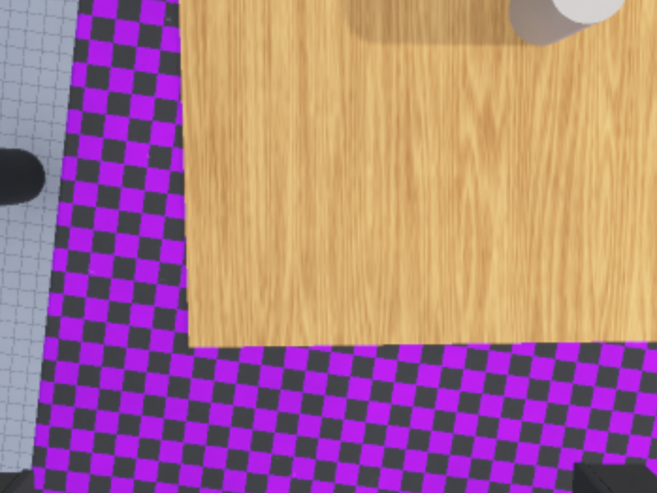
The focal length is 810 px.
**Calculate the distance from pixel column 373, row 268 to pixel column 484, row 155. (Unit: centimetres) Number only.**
8.6

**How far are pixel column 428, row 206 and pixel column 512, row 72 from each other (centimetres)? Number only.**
8.4

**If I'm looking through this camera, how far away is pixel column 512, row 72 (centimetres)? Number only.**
43.7

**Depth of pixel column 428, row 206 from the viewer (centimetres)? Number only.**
44.3

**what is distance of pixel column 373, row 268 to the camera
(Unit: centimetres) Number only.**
44.5

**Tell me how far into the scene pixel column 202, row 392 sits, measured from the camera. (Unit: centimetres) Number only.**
45.0

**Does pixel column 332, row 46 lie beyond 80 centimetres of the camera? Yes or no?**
No

